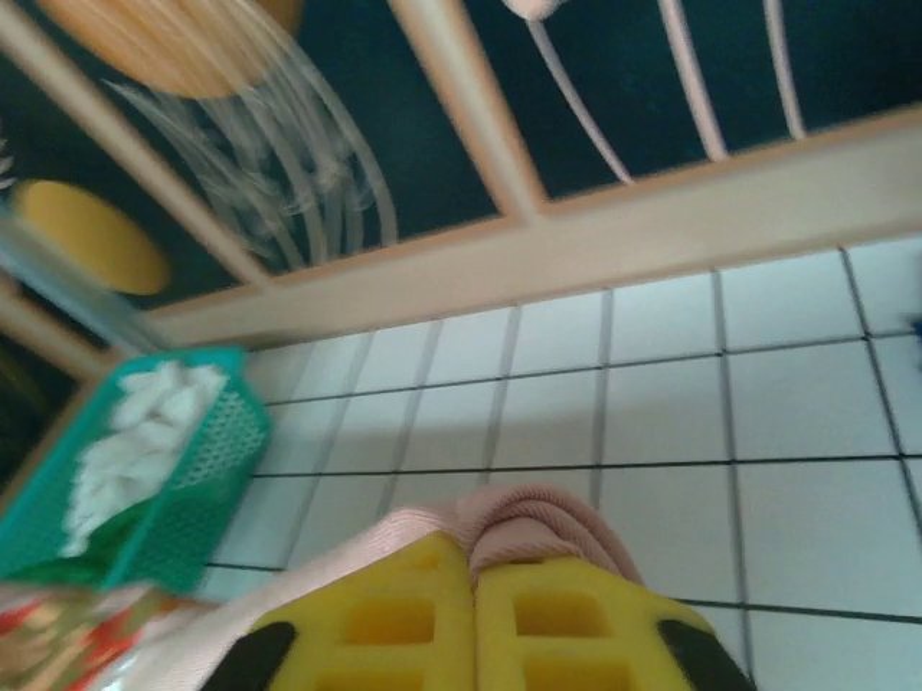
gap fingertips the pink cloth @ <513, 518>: 16mm
